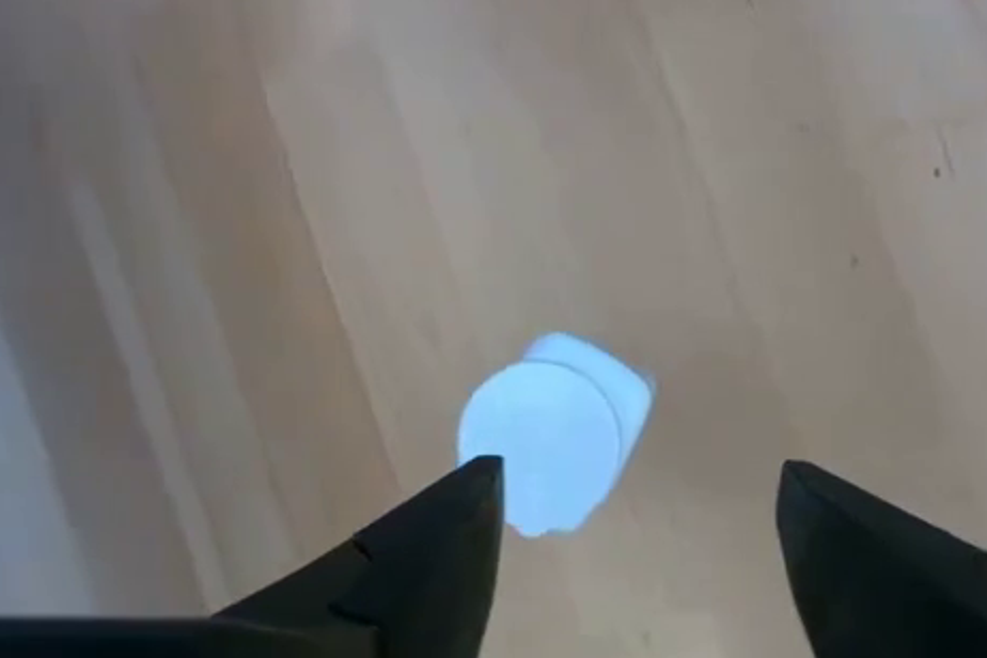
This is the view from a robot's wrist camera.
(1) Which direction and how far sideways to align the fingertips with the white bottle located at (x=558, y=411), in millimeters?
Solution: Roughly 16 millimeters to the left for the white bottle located at (x=558, y=411).
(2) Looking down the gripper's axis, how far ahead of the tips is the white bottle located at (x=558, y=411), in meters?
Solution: About 0.051 meters.
